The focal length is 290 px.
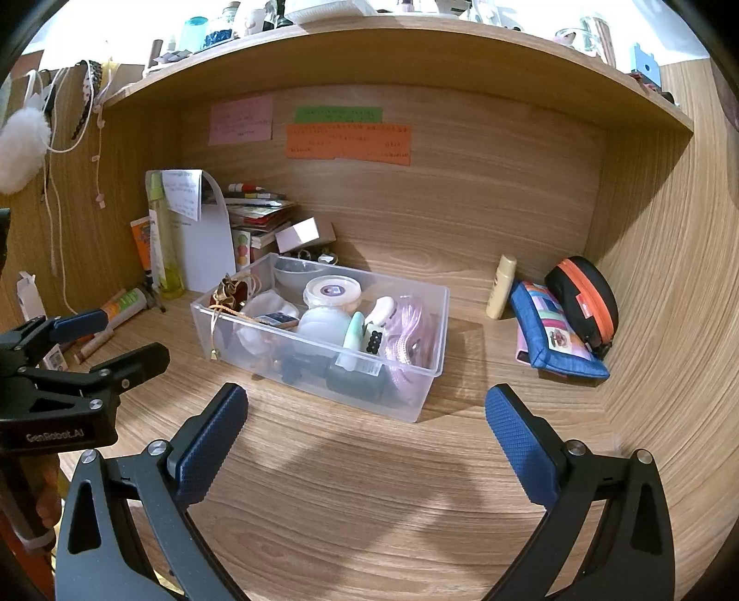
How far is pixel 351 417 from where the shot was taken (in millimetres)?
257

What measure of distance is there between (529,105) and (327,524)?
0.547 m

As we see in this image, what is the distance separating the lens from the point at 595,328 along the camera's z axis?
261 mm

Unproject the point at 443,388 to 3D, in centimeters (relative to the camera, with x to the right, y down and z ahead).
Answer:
(8.6, 8.8, 29.8)

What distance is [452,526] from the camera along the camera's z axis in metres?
0.163

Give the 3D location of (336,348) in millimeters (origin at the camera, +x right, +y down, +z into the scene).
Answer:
(-24, 33, 232)

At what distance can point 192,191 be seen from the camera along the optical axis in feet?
0.992

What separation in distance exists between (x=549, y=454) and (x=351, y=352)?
181mm

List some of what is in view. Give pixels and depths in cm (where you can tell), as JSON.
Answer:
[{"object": "small cream bottle", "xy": [500, 286], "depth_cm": 39.4}, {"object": "clear plastic bin", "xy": [430, 364]}, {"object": "blue pouch", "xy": [555, 338], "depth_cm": 28.3}]

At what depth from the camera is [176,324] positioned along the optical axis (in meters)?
0.355

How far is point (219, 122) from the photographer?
0.406 metres

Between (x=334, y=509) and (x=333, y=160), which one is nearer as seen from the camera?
(x=334, y=509)

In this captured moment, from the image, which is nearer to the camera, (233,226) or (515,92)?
(515,92)

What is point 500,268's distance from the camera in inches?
15.44

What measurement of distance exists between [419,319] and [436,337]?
0.083 ft

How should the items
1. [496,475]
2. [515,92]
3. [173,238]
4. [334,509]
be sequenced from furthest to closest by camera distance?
[173,238] → [515,92] → [496,475] → [334,509]

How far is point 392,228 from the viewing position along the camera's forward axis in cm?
44.6

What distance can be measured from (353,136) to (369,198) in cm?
10.5
